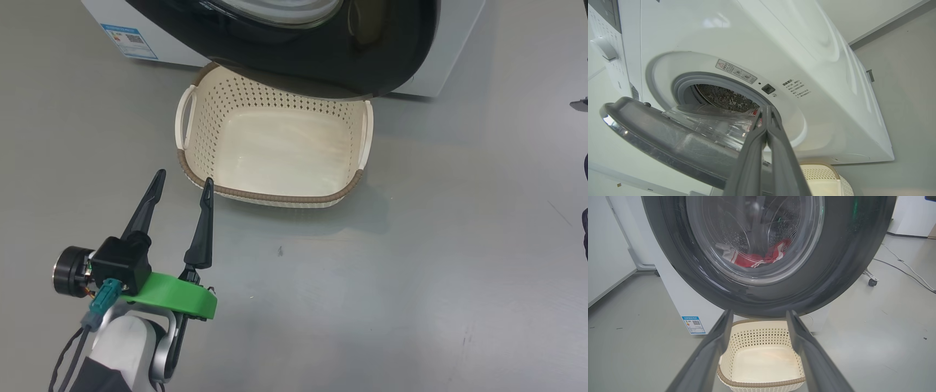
depth at pixel (789, 274): 375 millimeters
pixel (883, 379) depth: 473 millimeters
pixel (689, 334) z-depth: 559 millimeters
